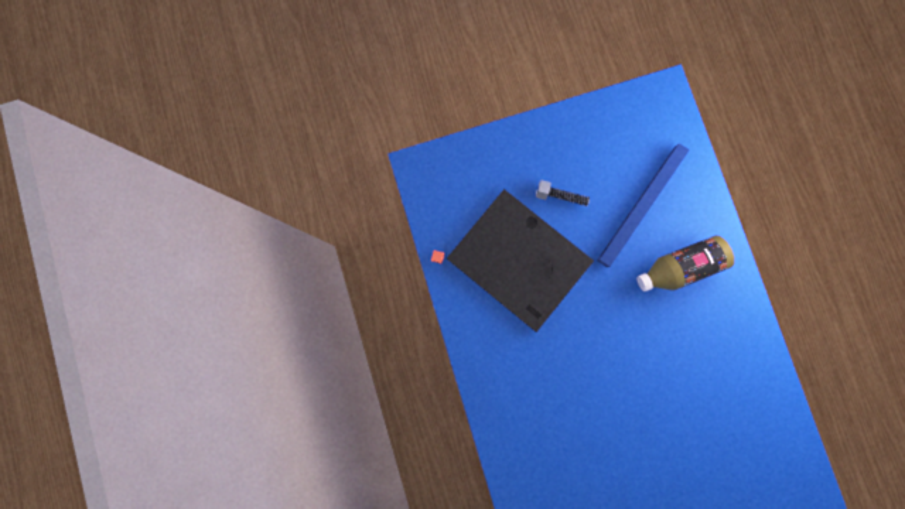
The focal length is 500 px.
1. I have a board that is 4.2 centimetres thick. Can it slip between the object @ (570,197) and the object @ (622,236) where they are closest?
yes
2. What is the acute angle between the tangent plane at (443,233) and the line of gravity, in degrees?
roughly 90°
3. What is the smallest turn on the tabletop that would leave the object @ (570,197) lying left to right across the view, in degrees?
roughly 15°
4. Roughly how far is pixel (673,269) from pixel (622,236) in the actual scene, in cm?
roughly 10.7 centimetres
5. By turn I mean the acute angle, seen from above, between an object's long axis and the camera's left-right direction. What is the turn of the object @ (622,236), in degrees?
roughly 55°
